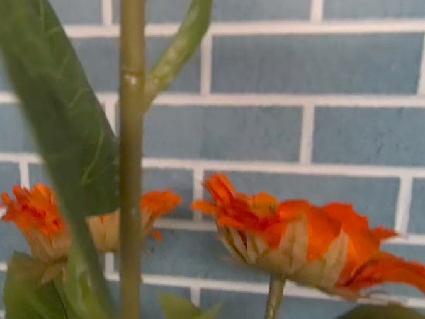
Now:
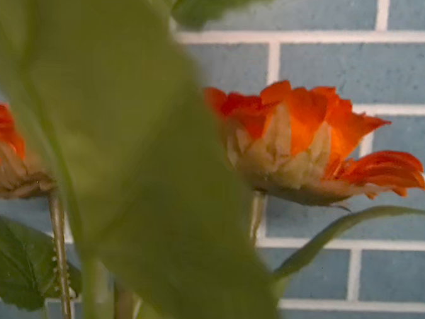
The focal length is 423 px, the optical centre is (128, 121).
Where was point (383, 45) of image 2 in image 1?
out of view
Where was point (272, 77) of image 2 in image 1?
[306, 138]
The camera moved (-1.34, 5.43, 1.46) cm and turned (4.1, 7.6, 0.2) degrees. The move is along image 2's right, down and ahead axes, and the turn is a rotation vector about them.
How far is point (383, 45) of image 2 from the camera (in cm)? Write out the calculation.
Match in image 1: out of view, so can't triangulate
Depth: about 25.5 cm
